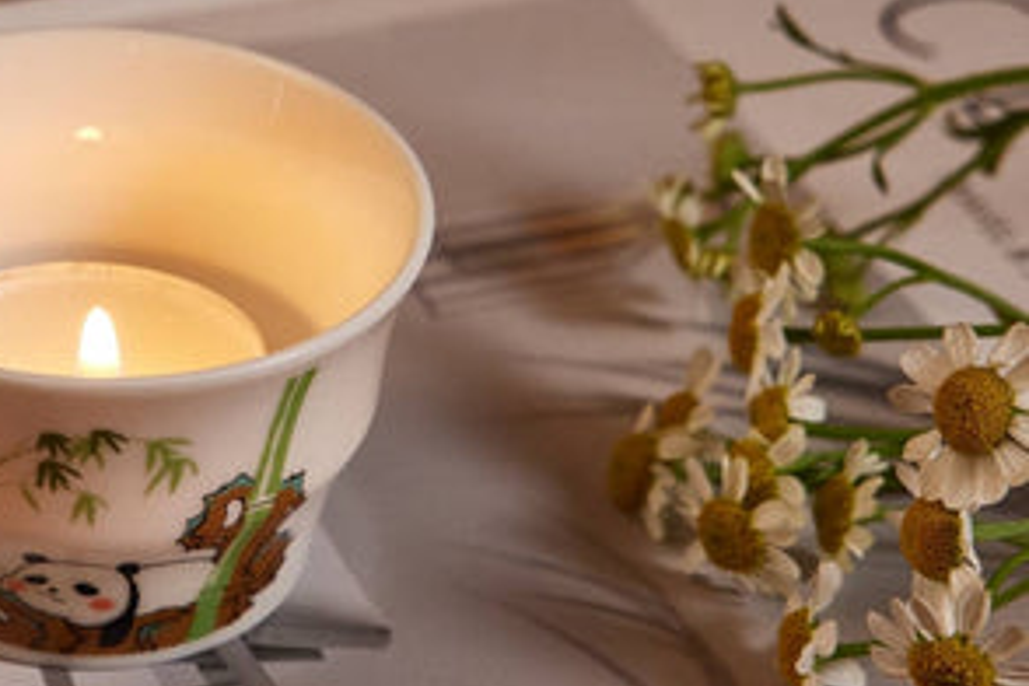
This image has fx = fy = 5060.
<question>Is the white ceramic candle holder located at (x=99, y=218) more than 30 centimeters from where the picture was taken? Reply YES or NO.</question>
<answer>YES</answer>
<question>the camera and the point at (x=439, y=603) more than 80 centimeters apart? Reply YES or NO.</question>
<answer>NO</answer>
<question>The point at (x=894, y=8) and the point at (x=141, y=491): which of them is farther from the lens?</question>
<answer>The point at (x=894, y=8) is farther.</answer>
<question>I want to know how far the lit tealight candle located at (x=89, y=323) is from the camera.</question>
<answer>The lit tealight candle located at (x=89, y=323) sits about 54.5 centimeters away.</answer>
